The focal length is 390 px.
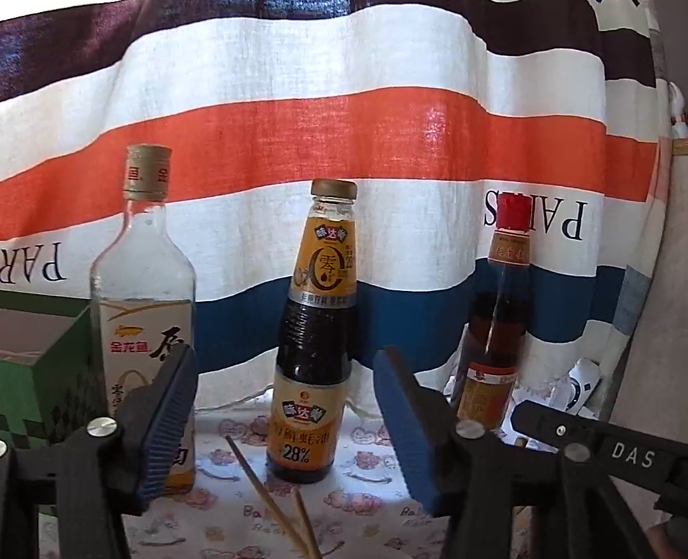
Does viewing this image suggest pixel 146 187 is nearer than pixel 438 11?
Yes

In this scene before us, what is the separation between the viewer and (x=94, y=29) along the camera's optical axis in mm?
219

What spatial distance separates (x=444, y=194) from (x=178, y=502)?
0.300m

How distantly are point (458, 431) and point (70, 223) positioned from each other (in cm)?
29.8

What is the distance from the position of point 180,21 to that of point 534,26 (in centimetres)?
32.1

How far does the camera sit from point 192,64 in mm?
225

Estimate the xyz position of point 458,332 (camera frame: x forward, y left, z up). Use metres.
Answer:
(0.316, -0.097, -0.045)

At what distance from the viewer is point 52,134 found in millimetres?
232

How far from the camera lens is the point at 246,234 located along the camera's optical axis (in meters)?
0.280

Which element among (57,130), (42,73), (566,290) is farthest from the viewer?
(566,290)

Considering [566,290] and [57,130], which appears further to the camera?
[566,290]

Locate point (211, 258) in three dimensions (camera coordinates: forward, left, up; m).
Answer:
(0.270, 0.096, 0.015)

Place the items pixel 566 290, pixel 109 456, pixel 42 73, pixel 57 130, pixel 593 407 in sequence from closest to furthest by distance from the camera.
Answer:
pixel 109 456, pixel 42 73, pixel 57 130, pixel 566 290, pixel 593 407

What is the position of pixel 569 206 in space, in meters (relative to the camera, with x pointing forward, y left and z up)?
(0.303, -0.205, 0.059)

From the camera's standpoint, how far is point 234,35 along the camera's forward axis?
227 millimetres

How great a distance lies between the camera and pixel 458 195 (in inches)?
10.66

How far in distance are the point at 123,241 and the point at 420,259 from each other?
0.650ft

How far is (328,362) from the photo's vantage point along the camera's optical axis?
0.922 feet

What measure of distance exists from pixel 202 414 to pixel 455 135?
1.066ft

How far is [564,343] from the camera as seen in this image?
33.2 cm

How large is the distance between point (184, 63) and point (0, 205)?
0.195m

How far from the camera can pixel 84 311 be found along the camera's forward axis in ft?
0.821
